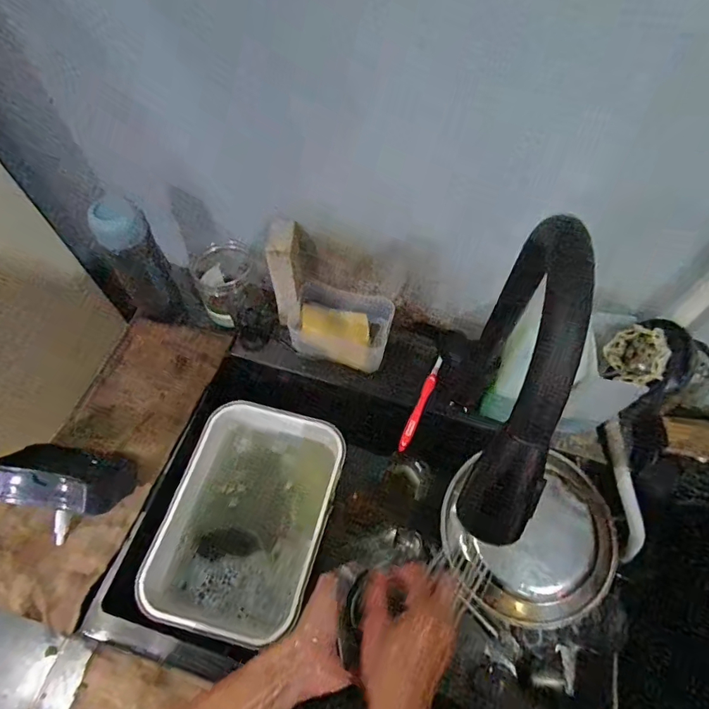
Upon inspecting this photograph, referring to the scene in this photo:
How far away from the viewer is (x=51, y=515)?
1.823 feet

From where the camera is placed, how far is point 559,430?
0.602 meters

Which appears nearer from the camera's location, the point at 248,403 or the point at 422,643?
the point at 422,643

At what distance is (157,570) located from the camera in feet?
1.995

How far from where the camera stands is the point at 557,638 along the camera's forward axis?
70.7cm

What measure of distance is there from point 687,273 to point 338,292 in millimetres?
411

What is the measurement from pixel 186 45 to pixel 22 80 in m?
0.215

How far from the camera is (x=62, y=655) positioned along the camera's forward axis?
508 mm

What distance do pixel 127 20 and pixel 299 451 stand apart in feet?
1.848

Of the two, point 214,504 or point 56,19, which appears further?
point 214,504

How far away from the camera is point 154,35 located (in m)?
0.515

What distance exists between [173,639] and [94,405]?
0.311 metres

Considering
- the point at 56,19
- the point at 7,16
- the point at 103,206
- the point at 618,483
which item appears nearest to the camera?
the point at 7,16

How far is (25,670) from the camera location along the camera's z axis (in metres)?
0.496

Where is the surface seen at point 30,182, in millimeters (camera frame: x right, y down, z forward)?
(-318, -169, 454)

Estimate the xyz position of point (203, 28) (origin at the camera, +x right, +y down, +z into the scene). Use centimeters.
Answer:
(-18.2, -39.4, 55.8)

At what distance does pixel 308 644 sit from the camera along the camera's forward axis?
448 mm

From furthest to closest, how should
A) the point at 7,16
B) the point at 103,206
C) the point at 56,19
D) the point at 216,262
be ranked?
the point at 216,262 > the point at 103,206 > the point at 56,19 > the point at 7,16

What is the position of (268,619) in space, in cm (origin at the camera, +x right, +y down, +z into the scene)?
(-10.9, 33.7, 58.8)

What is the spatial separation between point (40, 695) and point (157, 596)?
5.53 inches

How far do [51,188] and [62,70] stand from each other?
111 millimetres

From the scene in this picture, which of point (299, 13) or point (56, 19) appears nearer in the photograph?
point (56, 19)

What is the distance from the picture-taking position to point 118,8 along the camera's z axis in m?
0.468
